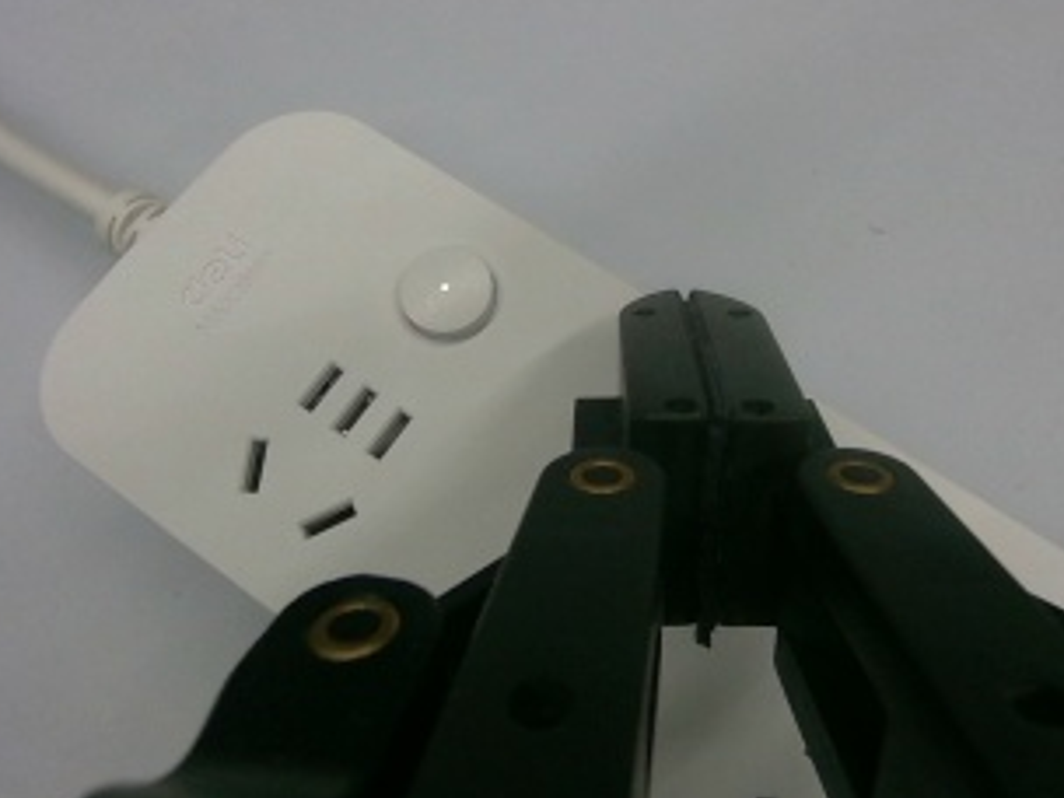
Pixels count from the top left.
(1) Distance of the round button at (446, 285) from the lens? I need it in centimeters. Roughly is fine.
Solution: 11
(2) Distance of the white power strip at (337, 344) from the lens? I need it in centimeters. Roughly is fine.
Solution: 11
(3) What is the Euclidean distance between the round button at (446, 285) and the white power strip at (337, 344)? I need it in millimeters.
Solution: 18
